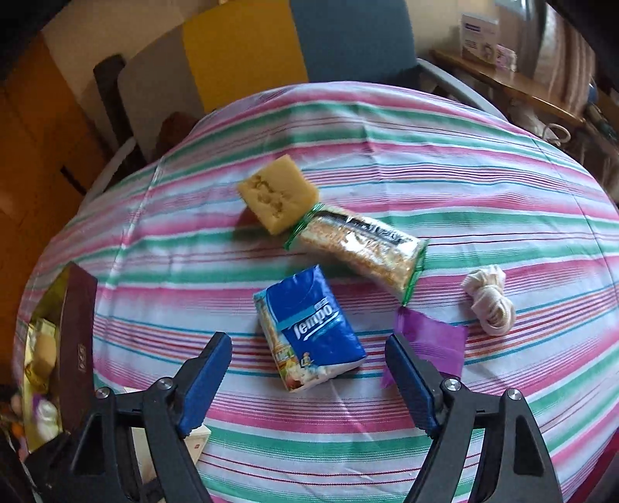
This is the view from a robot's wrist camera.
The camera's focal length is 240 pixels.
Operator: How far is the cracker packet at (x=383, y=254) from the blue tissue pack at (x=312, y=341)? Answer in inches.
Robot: 3.0 in
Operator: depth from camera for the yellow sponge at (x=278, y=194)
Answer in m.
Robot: 0.198 m
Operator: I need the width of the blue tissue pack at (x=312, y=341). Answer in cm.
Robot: 5.1 cm
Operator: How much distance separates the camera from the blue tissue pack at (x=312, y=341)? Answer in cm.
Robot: 13.9 cm
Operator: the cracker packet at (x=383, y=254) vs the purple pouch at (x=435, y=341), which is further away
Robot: the cracker packet
